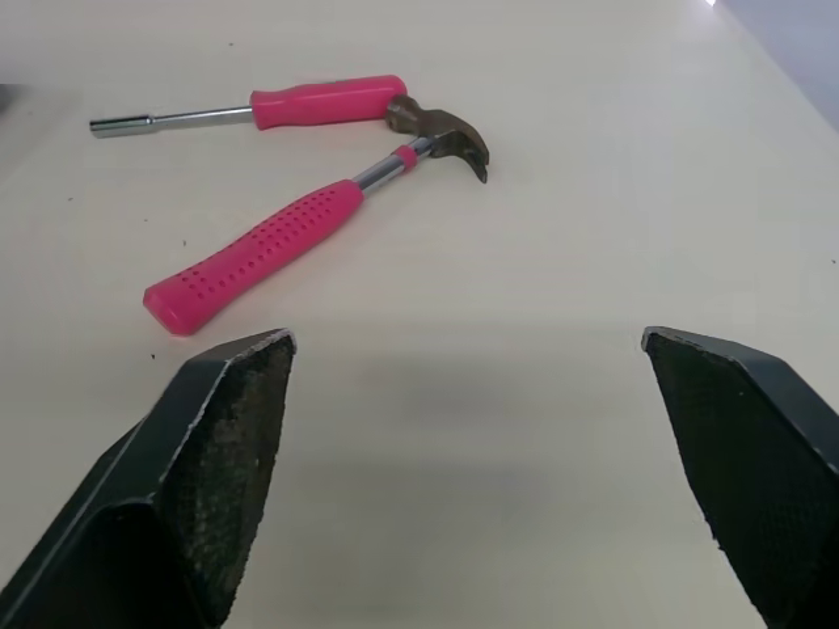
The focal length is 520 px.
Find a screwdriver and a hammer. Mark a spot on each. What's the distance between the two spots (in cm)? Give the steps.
Screwdriver: pixel (357, 98), depth ≈ 27.6 cm
Hammer: pixel (190, 298), depth ≈ 18.7 cm
Difference in the image plane ≈ 12.0 cm
Depth difference = 27.6 - 18.7 = 8.9 cm
Total distance = √(difference in the image plane² + depth difference²) = √(12.0² + 8.9²) = 14.9 cm
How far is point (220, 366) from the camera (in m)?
0.071
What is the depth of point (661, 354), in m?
0.095
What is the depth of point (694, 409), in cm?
8.3
